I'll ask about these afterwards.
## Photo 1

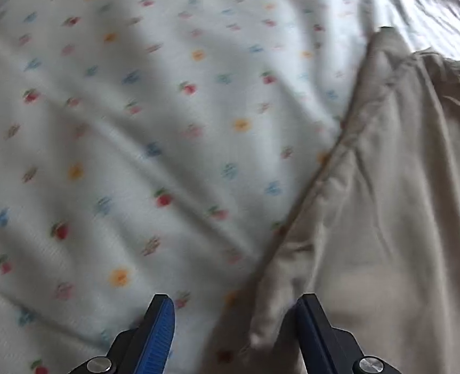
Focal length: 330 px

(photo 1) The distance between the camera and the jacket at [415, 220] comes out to 16.1 cm.
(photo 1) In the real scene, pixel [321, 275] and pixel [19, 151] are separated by 14.2 cm, point to point.
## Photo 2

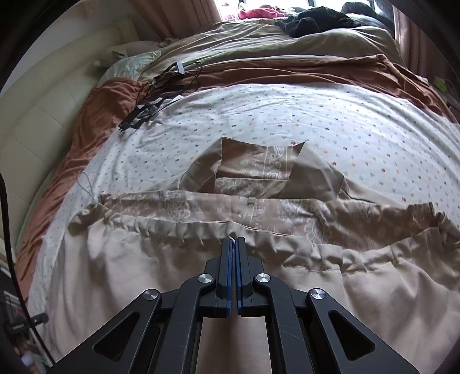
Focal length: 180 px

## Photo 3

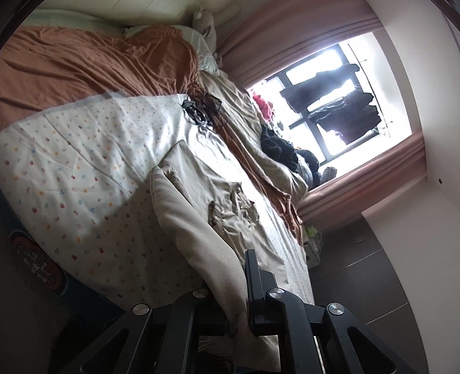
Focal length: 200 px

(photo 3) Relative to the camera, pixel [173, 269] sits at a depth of 29.5 cm.
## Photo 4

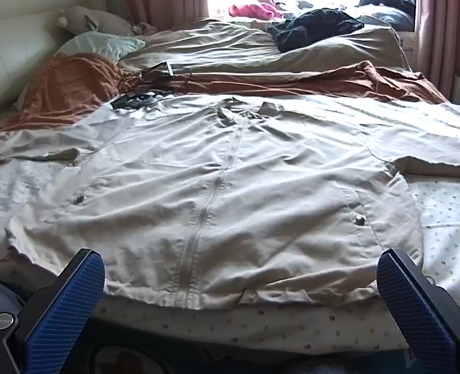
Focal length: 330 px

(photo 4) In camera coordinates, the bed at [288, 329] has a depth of 33.5 cm.
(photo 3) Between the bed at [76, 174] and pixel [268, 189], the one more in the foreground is the bed at [76, 174].
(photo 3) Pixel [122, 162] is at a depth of 33.8 cm.
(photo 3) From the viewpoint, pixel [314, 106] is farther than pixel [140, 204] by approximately 200.8 cm.
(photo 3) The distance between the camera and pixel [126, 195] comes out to 31.4 cm.
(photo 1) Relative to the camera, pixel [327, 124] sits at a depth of 17.6 cm.
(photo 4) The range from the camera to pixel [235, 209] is 49.2 cm.
